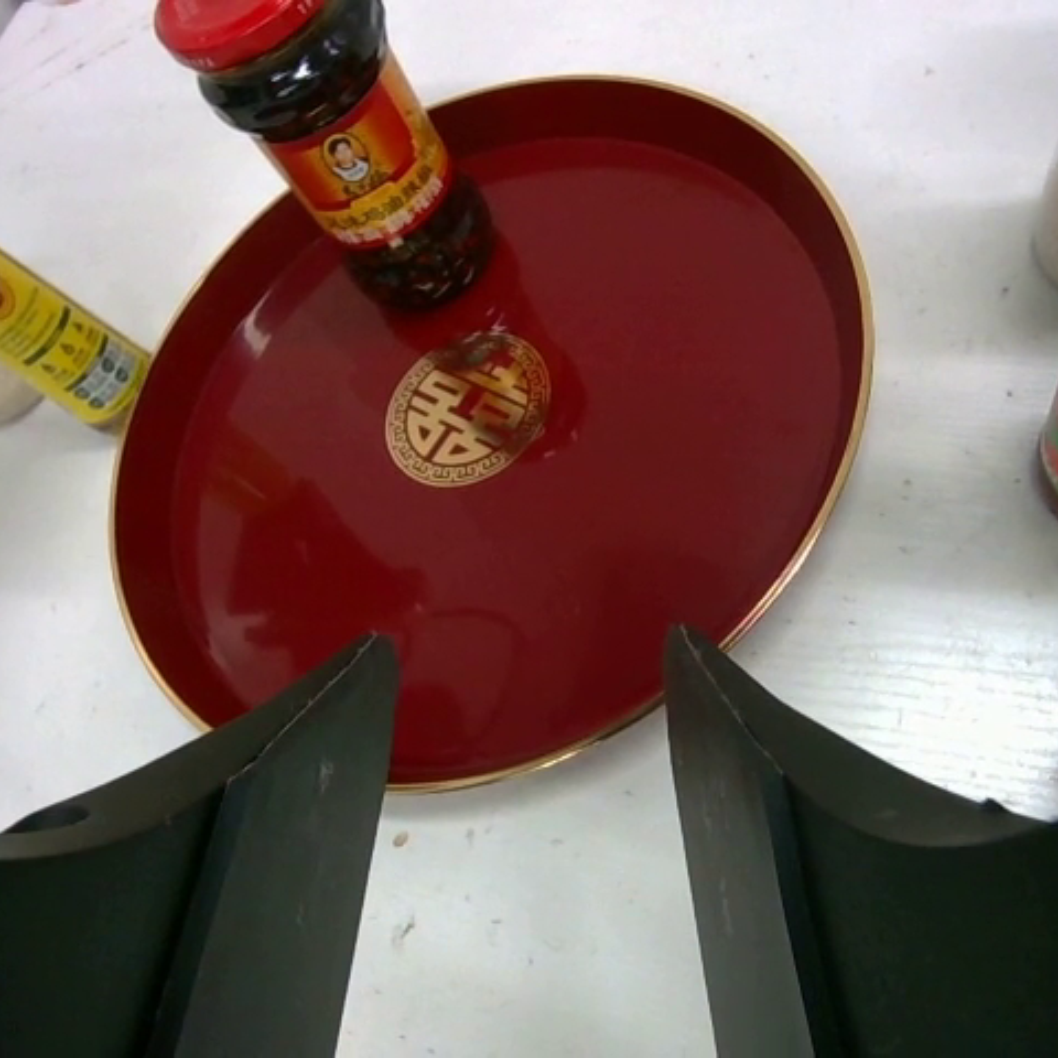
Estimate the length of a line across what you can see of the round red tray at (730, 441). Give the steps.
Physical span ≈ 29.0 cm
Edges: (140, 646), (845, 231)
Span in pixels = √((845 − 140)² + (646 − 231)²) = 818 px
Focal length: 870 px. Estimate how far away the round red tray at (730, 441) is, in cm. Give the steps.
Distance = focal length × physical span / span in pixels = 870 × 29.0 / 818 = 30.8 cm
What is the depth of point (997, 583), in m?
0.254
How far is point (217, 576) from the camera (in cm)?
34.8
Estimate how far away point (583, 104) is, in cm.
36.9
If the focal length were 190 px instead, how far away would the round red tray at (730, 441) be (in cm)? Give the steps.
Distance = focal length × physical span / span in pixels = 190 × 29.0 / 818 = 6.7 cm
